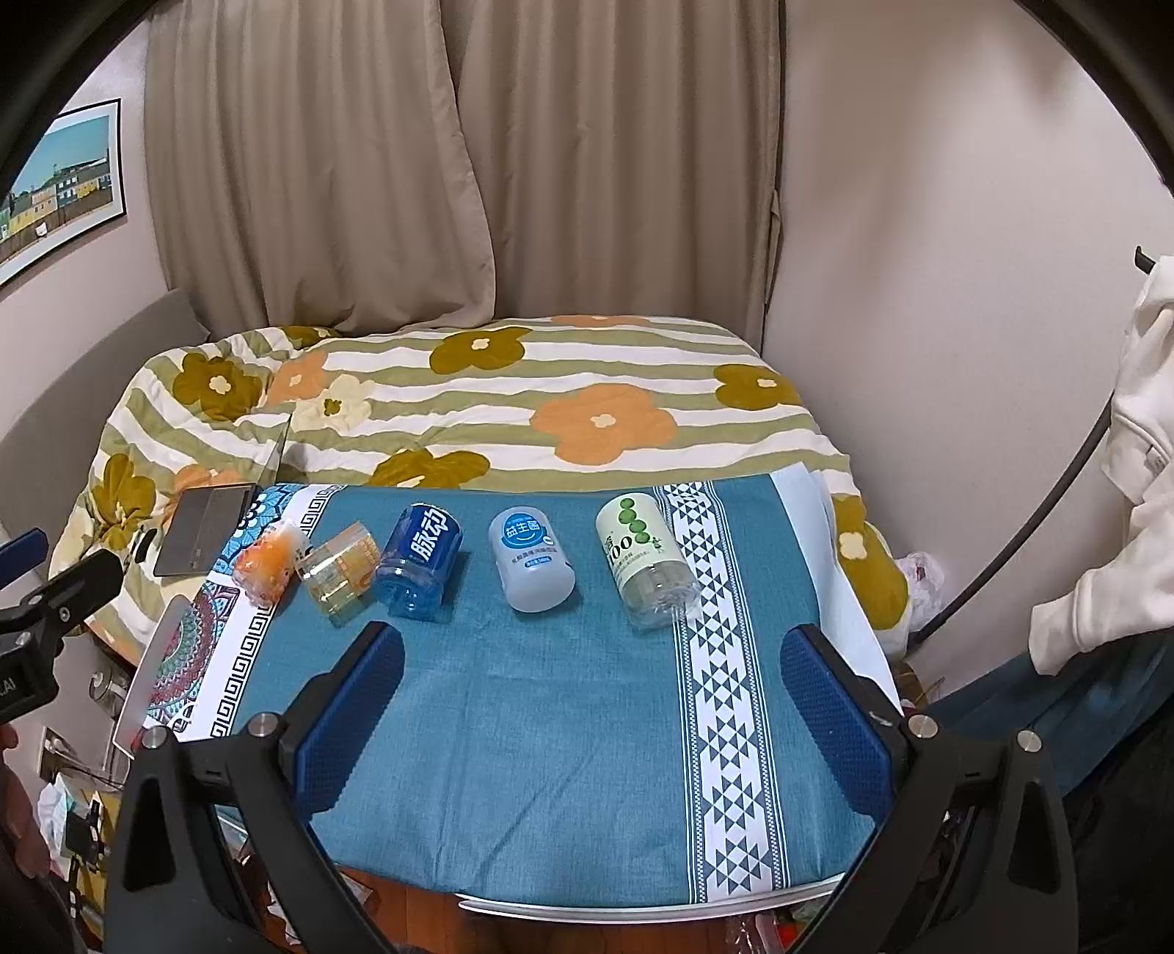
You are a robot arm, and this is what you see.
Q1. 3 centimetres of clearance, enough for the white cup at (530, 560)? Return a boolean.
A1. false

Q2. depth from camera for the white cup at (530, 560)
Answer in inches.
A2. 14.0 inches

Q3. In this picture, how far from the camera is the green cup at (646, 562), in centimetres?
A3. 35.1 centimetres

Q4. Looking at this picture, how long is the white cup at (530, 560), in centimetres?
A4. 9.4 centimetres

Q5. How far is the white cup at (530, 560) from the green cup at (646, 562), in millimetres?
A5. 92 millimetres

